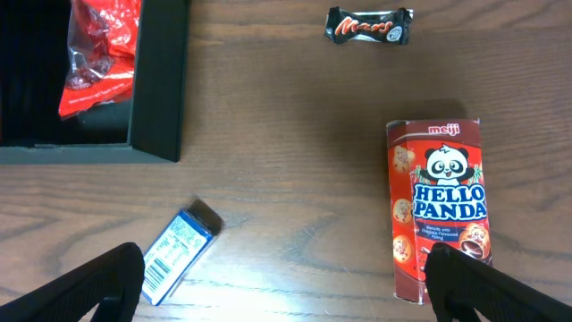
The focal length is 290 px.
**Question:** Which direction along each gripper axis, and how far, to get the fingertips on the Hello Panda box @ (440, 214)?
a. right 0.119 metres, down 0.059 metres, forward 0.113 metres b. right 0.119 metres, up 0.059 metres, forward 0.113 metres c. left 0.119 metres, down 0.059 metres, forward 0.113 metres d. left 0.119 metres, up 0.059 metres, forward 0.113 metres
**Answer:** a.

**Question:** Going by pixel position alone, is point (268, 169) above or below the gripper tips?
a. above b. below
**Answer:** a.

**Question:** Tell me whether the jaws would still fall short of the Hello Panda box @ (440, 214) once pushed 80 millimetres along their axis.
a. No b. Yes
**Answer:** b.

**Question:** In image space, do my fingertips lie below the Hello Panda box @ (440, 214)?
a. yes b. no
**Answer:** a.

